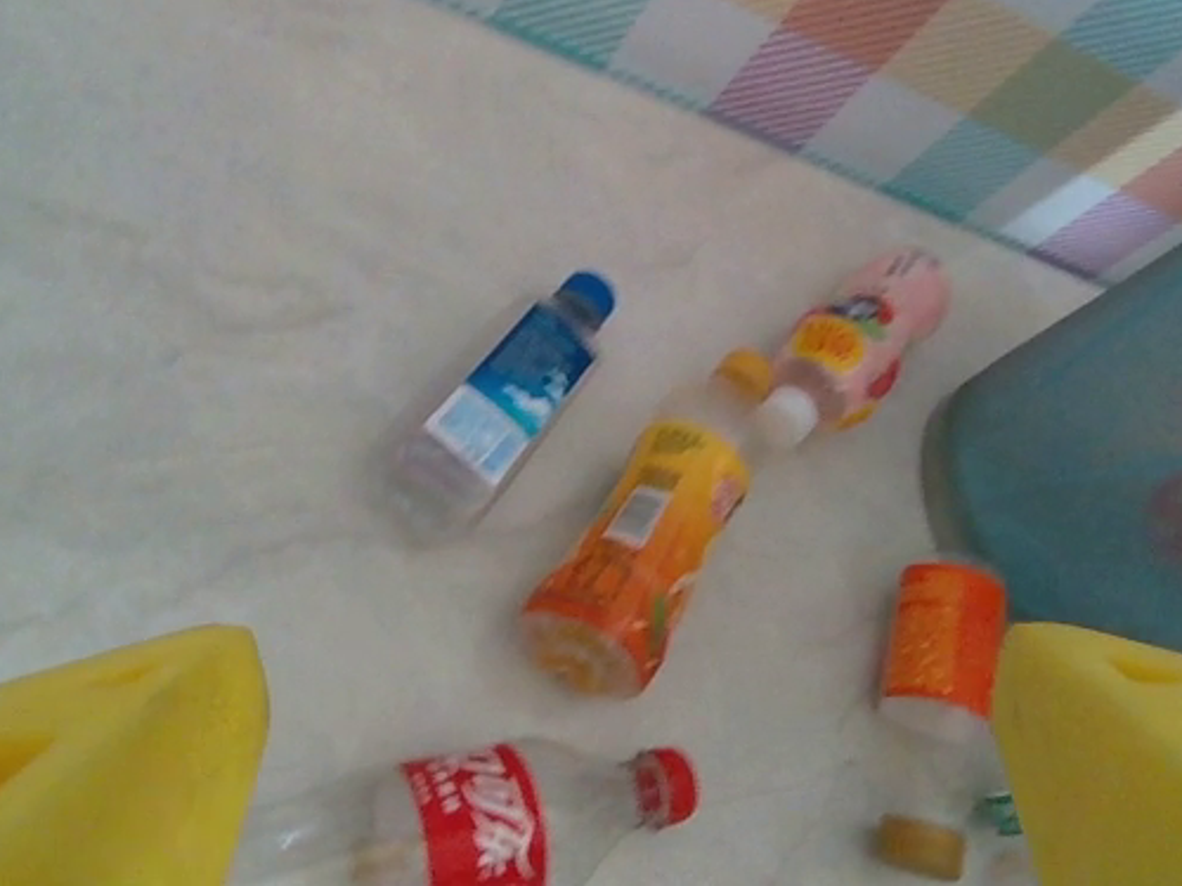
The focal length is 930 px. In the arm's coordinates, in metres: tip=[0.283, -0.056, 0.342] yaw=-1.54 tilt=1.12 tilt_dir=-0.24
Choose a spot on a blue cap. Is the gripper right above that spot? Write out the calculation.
Blue cap: at (587, 296)
Where the gripper would land: (179, 871)
Error right in the picture: about 0.132 m
Error up in the picture: about 0.265 m
Picture right, in the arm's axes = (cos(yaw), sin(yaw)) = (cos(-1.54), sin(-1.54)) = (0.031, -1.000)
Picture up, in the arm's axes = (-sin(yaw), cos(yaw)) = (1.000, 0.031)
Move = error right * picture right + error up * picture up = 0.132 * (0.031, -1.000) + 0.265 * (1.000, 0.031) = (0.269, -0.124) m
Goal = tip + move = (0.283, -0.056) + (0.269, -0.124) = (0.552, -0.180) m
Length of the move = sqrt(0.269^2 + (-0.124)^2) = 0.296 m
Lined up (within 0.02 m)? 0.296 >= 0.02, so no
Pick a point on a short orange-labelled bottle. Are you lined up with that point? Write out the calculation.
Short orange-labelled bottle: at (942, 660)
Where the gripper would land: (179, 871)
Error right in the picture: about 0.337 m
Error up in the picture: about 0.099 m
Picture right, in the arm's axes = (cos(yaw), sin(yaw)) = (cos(-1.54), sin(-1.54)) = (0.031, -1.000)
Picture up, in the arm's axes = (-sin(yaw), cos(yaw)) = (1.000, 0.031)
Move = error right * picture right + error up * picture up = 0.337 * (0.031, -1.000) + 0.099 * (1.000, 0.031) = (0.109, -0.334) m
Goal = tip + move = (0.283, -0.056) + (0.109, -0.334) = (0.392, -0.390) m
Length of the move = sqrt(0.109^2 + (-0.334)^2) = 0.351 m
Lined up (within 0.02 m)? 0.351 >= 0.02, so no
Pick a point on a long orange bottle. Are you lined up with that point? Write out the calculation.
Long orange bottle: at (641, 554)
Where the gripper would land: (179, 871)
Error right in the picture: about 0.154 m
Error up in the picture: about 0.122 m
Picture right, in the arm's axes = (cos(yaw), sin(yaw)) = (cos(-1.54), sin(-1.54)) = (0.031, -1.000)
Picture up, in the arm's axes = (-sin(yaw), cos(yaw)) = (1.000, 0.031)
Move = error right * picture right + error up * picture up = 0.154 * (0.031, -1.000) + 0.122 * (1.000, 0.031) = (0.127, -0.150) m
Goal = tip + move = (0.283, -0.056) + (0.127, -0.150) = (0.410, -0.206) m
Length of the move = sqrt(0.127^2 + (-0.150)^2) = 0.197 m
Lined up (within 0.02 m)? 0.197 >= 0.02, so no
